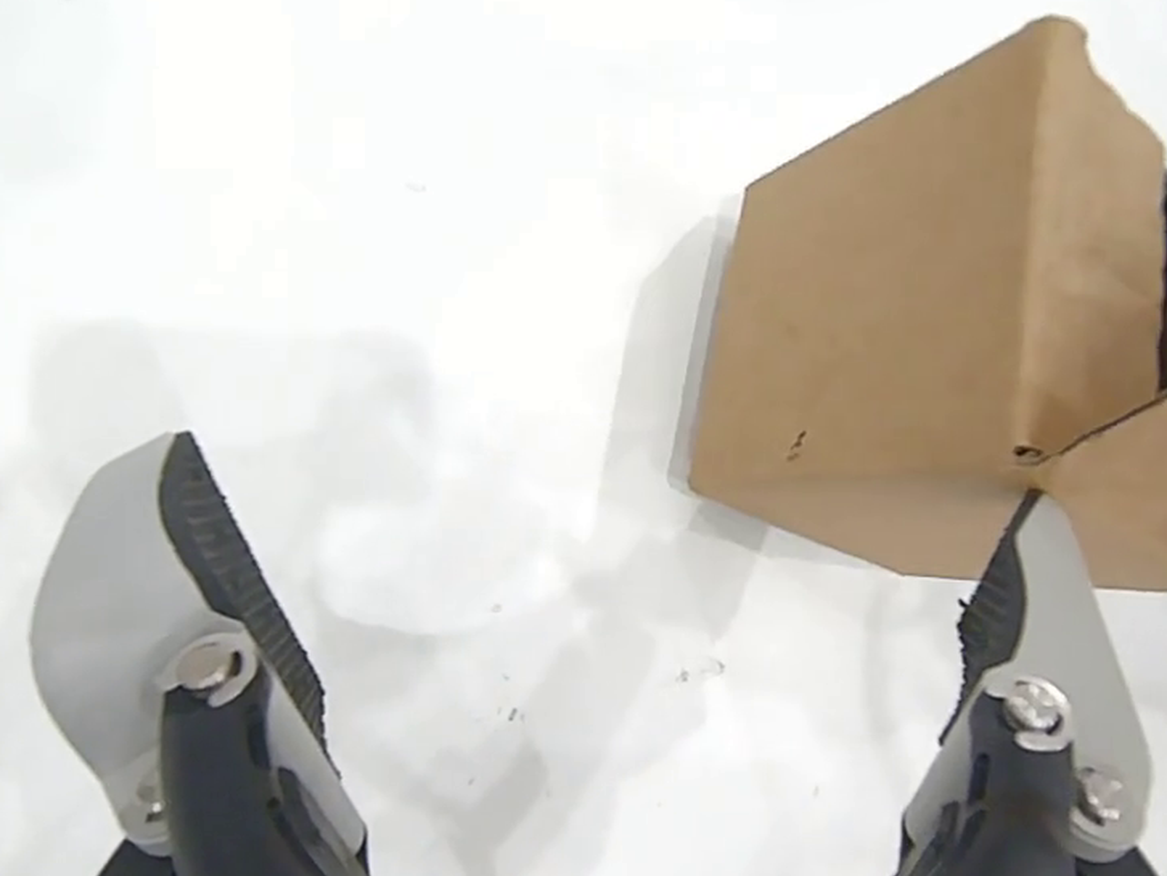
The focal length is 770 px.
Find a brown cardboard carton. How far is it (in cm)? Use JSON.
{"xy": [987, 272], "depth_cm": 12.2}
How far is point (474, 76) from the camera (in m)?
0.176
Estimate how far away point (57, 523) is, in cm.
13.2
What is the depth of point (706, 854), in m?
0.178
